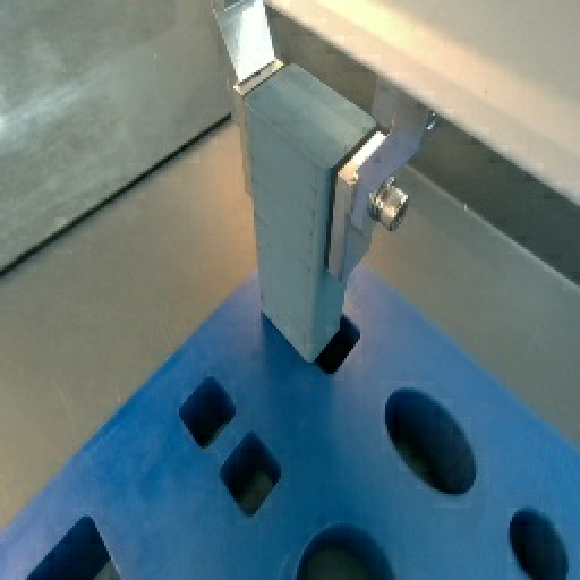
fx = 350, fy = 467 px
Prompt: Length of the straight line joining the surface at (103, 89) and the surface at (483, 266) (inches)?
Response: ~13.8 inches

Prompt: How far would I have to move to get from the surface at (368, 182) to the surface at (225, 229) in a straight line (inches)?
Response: ~8.4 inches

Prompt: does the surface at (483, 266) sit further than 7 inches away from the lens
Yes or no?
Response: yes

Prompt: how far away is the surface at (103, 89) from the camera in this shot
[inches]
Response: ~12.7 inches

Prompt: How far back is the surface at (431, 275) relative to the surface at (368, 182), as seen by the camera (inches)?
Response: ~6.7 inches

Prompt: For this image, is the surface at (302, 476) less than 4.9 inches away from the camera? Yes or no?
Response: no

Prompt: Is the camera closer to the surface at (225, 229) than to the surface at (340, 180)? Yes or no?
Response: no

